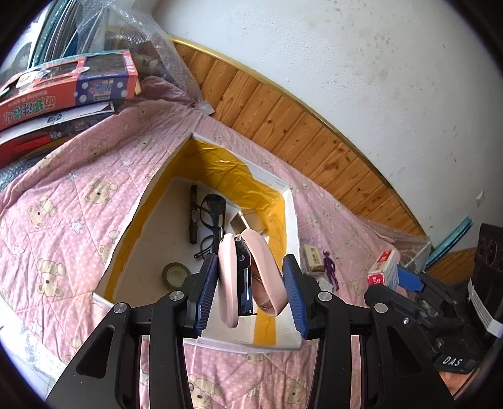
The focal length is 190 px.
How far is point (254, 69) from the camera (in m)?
0.538
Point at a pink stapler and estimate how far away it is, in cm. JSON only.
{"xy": [250, 273], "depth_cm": 11.0}
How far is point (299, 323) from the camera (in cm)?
7.1
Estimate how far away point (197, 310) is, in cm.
7.1
